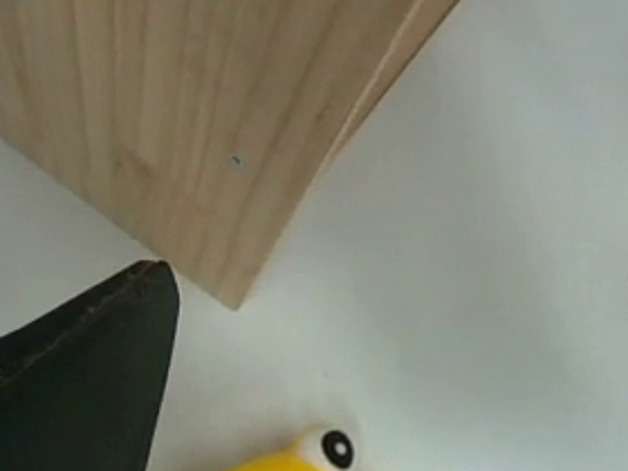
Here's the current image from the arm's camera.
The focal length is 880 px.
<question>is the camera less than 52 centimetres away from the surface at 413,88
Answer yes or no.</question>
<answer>No.</answer>
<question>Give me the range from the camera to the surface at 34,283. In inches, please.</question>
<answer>22.7 inches.</answer>
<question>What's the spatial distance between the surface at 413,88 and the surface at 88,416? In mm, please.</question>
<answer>597 millimetres.</answer>
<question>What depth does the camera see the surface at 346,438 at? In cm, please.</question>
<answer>53.4 centimetres.</answer>
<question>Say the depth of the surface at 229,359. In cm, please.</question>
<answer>58.7 centimetres.</answer>
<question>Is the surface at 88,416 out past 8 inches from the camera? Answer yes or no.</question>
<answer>No.</answer>
